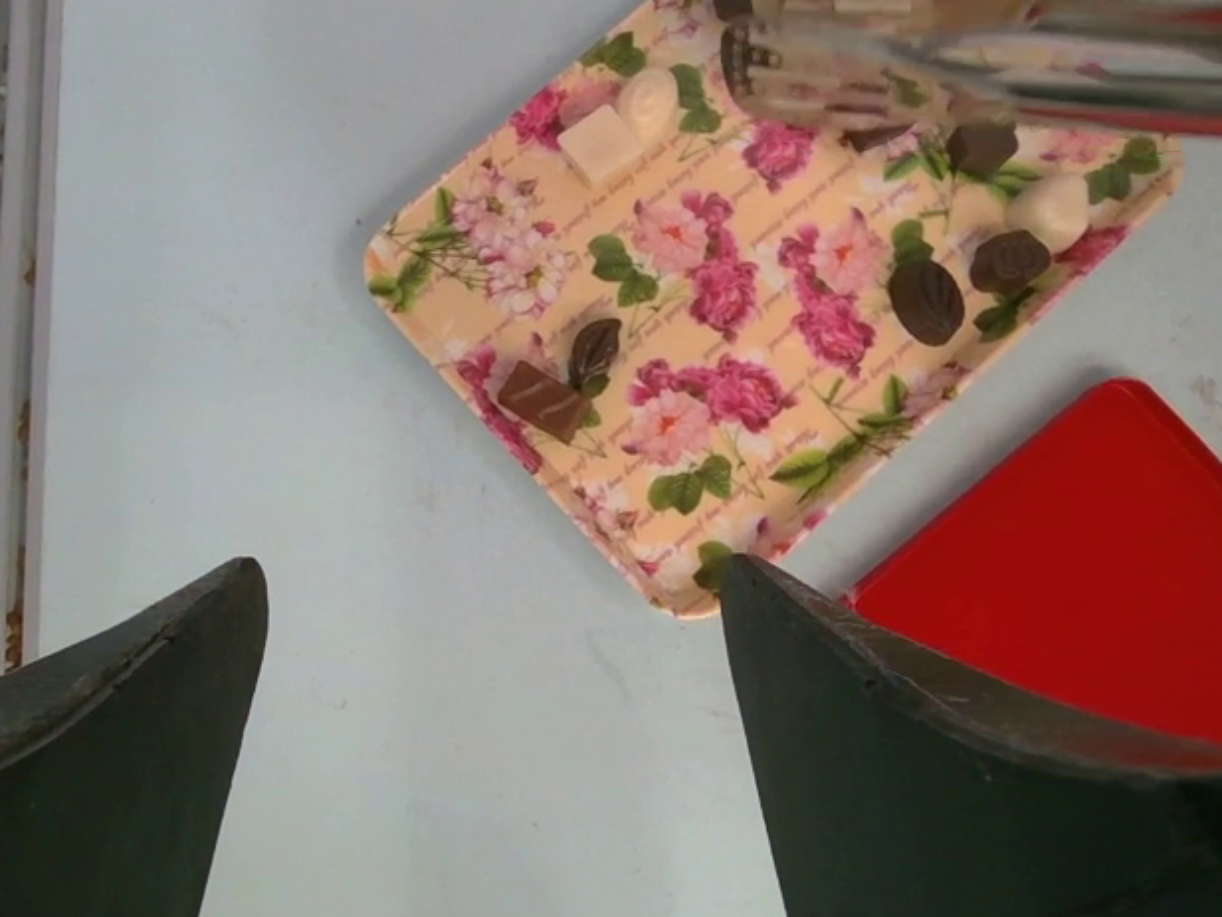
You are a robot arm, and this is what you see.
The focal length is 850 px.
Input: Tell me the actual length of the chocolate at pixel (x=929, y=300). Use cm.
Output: 3.6
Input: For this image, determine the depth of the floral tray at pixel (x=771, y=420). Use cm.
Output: 35.6
